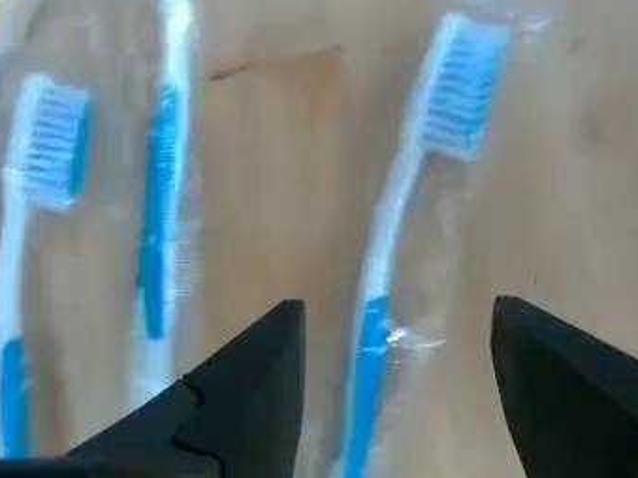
Is the spot at pixel (518, 390) at a shallower depth than the spot at pixel (153, 81)? Answer in JSON.
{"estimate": true}
Please tell me the depth of the spot at pixel (337, 386) as seen from the camera. Measure in centimeters. Roughly is fine. Answer in JSON.
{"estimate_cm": 15}
Can you tell how far the spot at pixel (488, 4) is from the camera? Measure in centimeters. Roughly is fine. Answer in JSON.
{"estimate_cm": 14}
